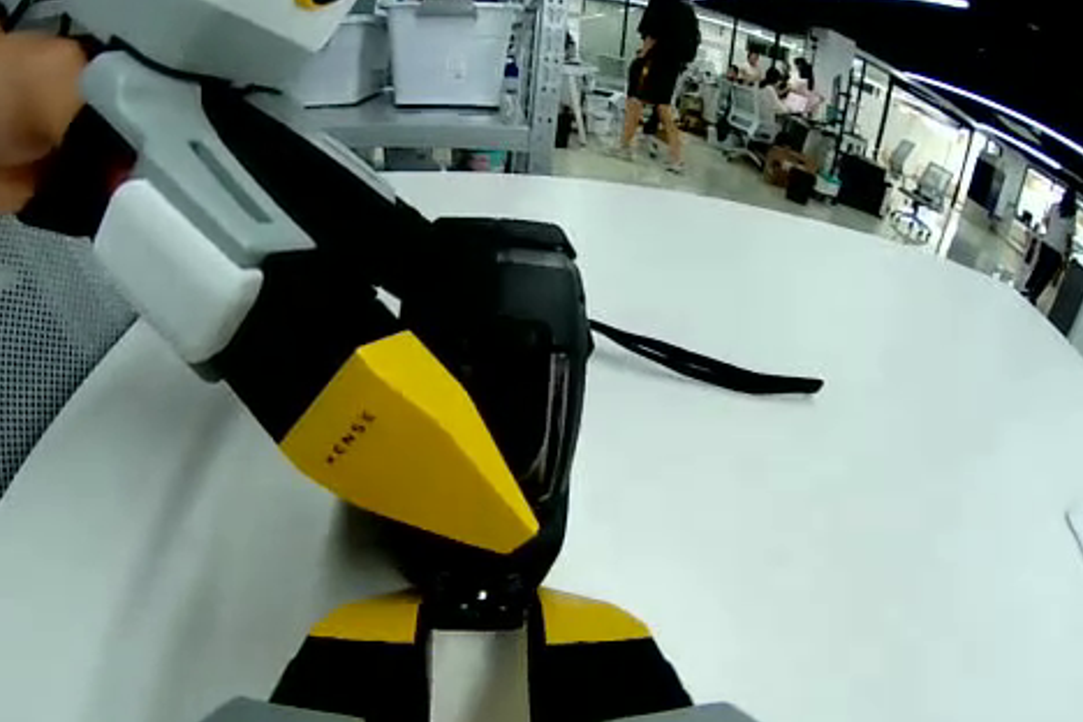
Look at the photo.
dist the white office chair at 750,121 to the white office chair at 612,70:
1575 millimeters
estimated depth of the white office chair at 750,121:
3827 millimeters
